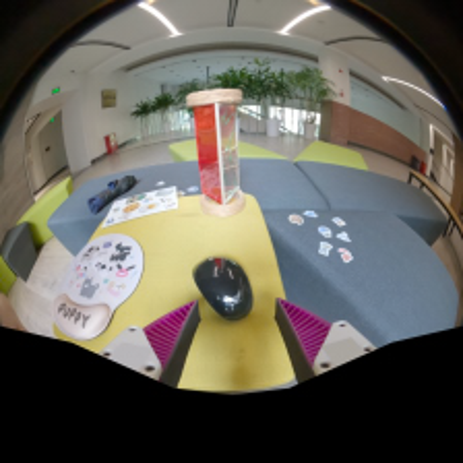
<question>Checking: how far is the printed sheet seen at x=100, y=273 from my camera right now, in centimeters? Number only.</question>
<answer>24.9</answer>
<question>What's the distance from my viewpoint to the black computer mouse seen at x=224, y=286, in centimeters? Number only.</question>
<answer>19.6</answer>
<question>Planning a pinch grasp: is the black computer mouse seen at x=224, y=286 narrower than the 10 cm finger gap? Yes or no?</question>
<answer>Yes.</answer>
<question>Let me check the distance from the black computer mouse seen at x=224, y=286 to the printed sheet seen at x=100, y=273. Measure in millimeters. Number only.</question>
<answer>231</answer>
